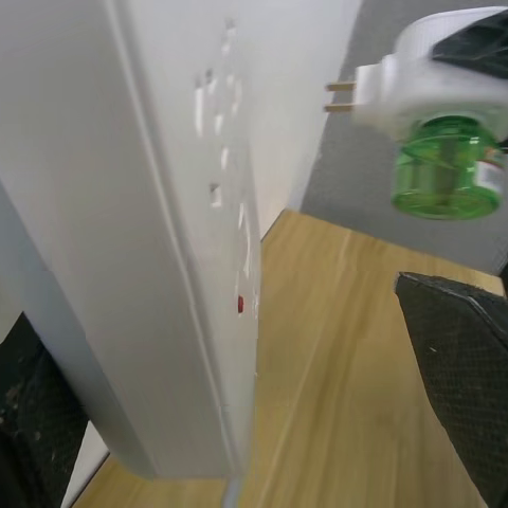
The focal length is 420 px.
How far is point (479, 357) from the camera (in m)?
0.068
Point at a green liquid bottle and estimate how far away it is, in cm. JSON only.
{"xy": [469, 179], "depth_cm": 15.5}
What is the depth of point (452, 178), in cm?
15.8
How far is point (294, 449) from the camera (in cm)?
30.9
